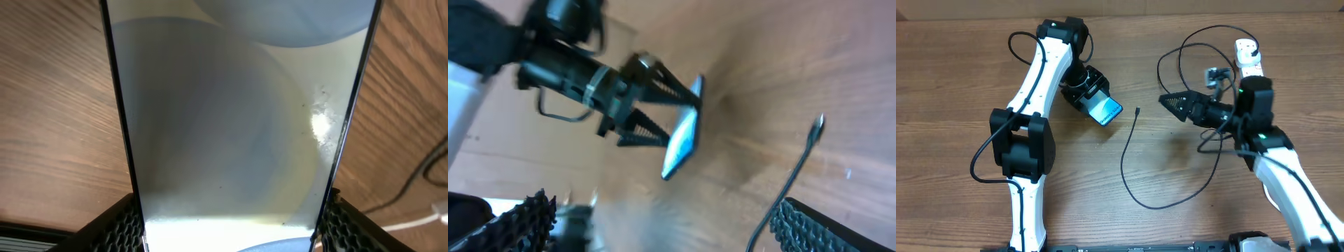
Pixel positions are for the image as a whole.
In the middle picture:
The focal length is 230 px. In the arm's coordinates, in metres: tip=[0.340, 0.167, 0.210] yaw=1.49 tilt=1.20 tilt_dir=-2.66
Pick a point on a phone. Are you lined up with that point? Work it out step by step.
Phone: pixel (683, 136)
Where the gripper would land if lowered straight down: (859, 228)
Offset right in the picture: about -0.106 m
Offset up in the picture: about 0.098 m
Picture right, in the arm's axes = (cos(yaw), sin(yaw)) = (cos(1.49), sin(1.49)) = (0.081, 0.997)
Picture up, in the arm's axes = (-sin(yaw), cos(yaw)) = (-0.997, 0.081)
Move = offset right * picture right + offset up * picture up = -0.106 * (0.081, 0.997) + 0.098 * (-0.997, 0.081) = (-0.106, -0.098) m
Goal = tip + move = (0.340, 0.167) + (-0.106, -0.098) = (0.234, 0.069) m
Length of the move = sqrt((-0.106)^2 + (-0.098)^2) = 0.144 m
Lined up (within 0.02 m)? 0.144 >= 0.02, so no
